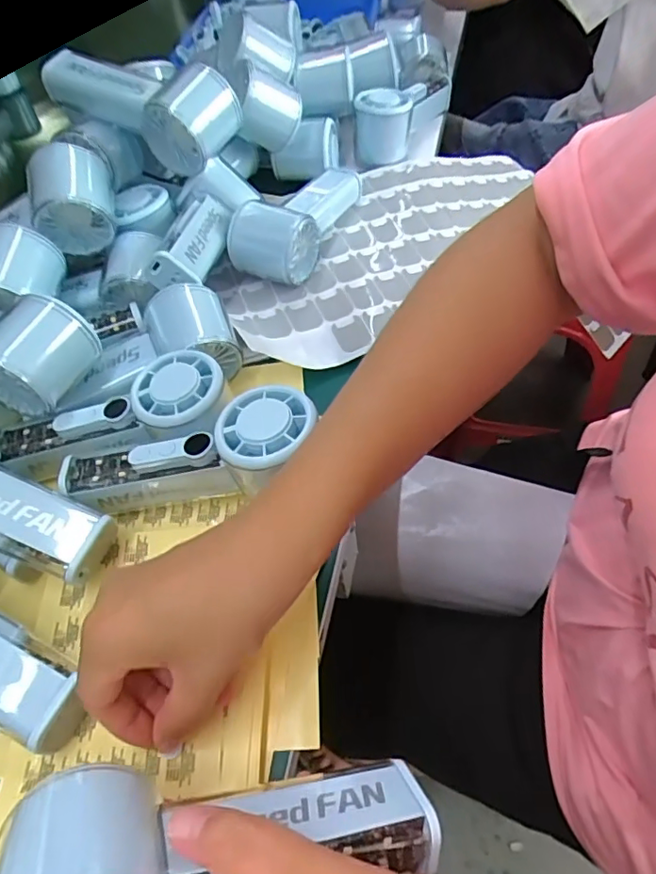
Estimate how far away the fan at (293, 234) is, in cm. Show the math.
Edge pixels: (232, 264), (357, 175)
Physical size ≈ 13.3 cm
Size in pixels = √((357 − 232)² + (264 − 175)²) = 153 px
Focal length ≈ 540 px
Depth = focal length × physical size ÷ size in pixels = 540 × 13.3 ÷ 153 = 46.9 cm
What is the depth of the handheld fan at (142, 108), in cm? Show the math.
Edge pixels: (60, 51), (223, 149)
Physical size ≈ 15.3 cm
Size in pixels = √((223 − 60)² + (149 − 51)²) = 190 px
Depth = focal length × physical size ÷ size in pixels = 540 × 15.3 ÷ 190 = 43.5 cm
